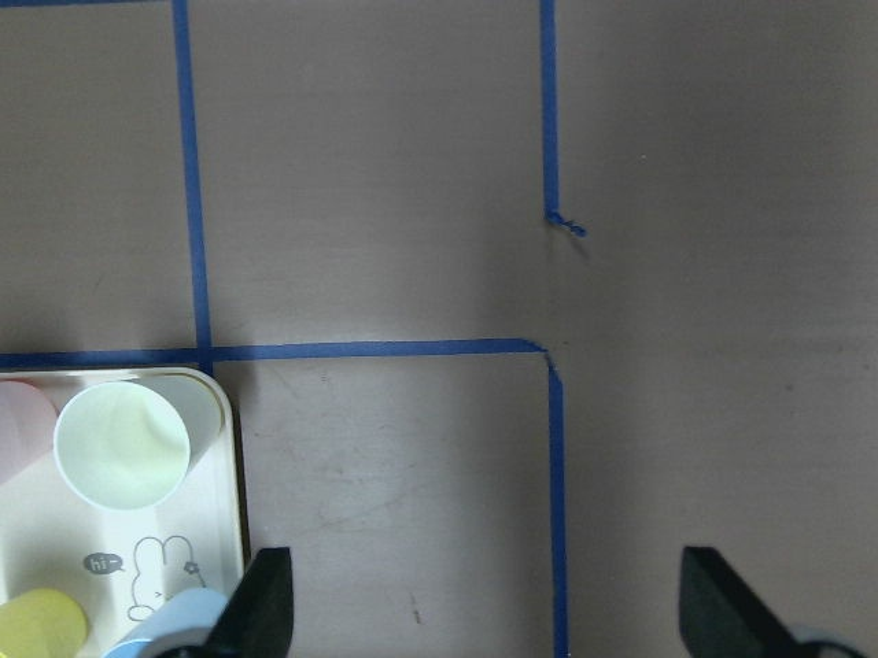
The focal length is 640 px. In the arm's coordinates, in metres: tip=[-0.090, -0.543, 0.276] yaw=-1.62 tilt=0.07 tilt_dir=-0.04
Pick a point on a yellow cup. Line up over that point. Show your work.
Yellow cup: pixel (44, 624)
Going straight down, the gripper lands at: (464, 396)
Offset right in the picture ≈ -0.279 m
Offset up in the picture ≈ -0.141 m
Picture right, in the arm's axes = (cos(yaw), sin(yaw)) = (cos(-1.62), sin(-1.62)) = (-0.049, -0.999)
Picture up, in the arm's axes = (-sin(yaw), cos(yaw)) = (0.999, -0.049)
Move = offset right * picture right + offset up * picture up = -0.279 * (-0.049, -0.999) + (-0.141) * (0.999, -0.049) = (-0.127, 0.286) m
Goal = tip + move = (-0.090, -0.543) + (-0.127, 0.286) = (-0.217, -0.257) m
Length of the move = sqrt((-0.127)^2 + 0.286^2) = 0.313 m
Lined up before moving (within 0.02 m)? 0.313 >= 0.02, so no
